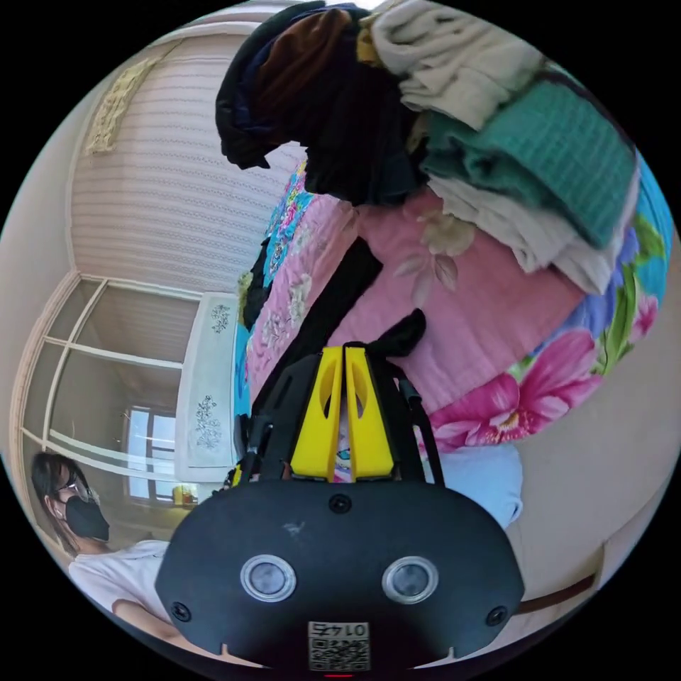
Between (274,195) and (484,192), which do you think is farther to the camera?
(274,195)

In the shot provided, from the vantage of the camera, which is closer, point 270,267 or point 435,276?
point 435,276

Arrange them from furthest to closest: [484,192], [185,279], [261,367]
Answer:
[185,279]
[261,367]
[484,192]

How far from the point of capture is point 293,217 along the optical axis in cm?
112.6

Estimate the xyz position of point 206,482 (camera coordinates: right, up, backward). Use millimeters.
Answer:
(-1254, -1238, -1331)

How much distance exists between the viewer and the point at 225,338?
87.31 inches

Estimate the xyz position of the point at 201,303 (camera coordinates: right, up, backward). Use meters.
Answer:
(-1.979, 0.623, -2.334)

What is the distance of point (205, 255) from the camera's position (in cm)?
204.9

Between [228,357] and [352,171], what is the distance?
7.586ft

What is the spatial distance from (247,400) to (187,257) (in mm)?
2079

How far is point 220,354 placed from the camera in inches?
81.98

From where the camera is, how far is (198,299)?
2.44 m

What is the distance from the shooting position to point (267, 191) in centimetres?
170.5

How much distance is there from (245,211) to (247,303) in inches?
46.44

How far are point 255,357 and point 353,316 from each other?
1033 mm

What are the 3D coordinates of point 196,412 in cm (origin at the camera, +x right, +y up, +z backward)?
(-146.0, -64.3, -162.1)

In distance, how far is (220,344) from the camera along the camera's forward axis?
2.15 metres

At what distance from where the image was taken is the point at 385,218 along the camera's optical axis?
0.39 meters

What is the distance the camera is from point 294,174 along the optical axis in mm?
1458

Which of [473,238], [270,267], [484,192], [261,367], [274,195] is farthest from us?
[274,195]

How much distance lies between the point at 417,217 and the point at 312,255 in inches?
18.65

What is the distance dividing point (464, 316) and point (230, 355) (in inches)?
94.85

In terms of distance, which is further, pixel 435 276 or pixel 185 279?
pixel 185 279
